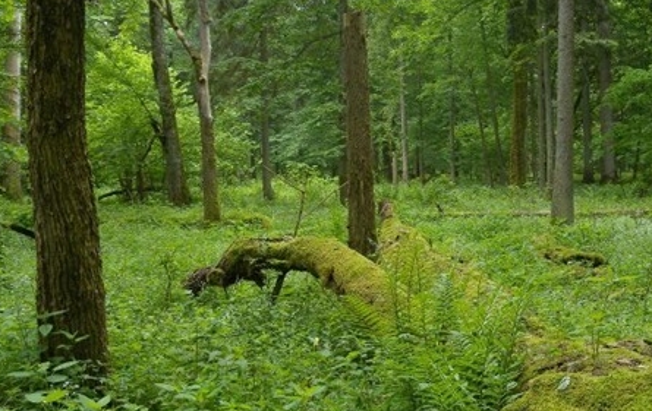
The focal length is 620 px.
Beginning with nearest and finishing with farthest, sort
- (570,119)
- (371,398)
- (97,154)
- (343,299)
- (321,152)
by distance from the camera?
(371,398) → (343,299) → (570,119) → (97,154) → (321,152)

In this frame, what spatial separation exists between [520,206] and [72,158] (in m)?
16.7

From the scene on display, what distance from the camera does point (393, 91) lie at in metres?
32.1

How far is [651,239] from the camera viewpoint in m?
11.1

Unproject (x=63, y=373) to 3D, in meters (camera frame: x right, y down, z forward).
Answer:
(-1.85, 1.19, 4.38)

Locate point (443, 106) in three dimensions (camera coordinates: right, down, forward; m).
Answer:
(7.17, -6.07, 37.64)

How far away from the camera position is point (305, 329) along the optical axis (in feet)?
19.4

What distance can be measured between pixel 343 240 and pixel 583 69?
2262cm

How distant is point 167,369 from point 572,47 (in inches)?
457

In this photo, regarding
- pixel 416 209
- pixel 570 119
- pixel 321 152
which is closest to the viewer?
pixel 570 119

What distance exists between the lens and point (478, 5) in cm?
2595

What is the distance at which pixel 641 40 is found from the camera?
91.5 feet

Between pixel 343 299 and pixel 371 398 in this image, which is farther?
pixel 343 299

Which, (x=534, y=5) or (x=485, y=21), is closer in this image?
(x=534, y=5)

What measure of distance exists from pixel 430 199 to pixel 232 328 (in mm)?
15213

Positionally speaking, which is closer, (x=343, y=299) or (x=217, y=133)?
(x=343, y=299)

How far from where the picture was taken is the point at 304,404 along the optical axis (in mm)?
3618

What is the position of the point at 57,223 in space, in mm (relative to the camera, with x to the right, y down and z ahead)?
(-1892, 128, 4441)

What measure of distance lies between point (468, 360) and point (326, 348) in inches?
72.0

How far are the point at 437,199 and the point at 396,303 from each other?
16.0 m

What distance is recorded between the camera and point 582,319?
4.94 m

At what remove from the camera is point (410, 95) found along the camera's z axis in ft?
123

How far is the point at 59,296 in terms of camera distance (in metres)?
4.49
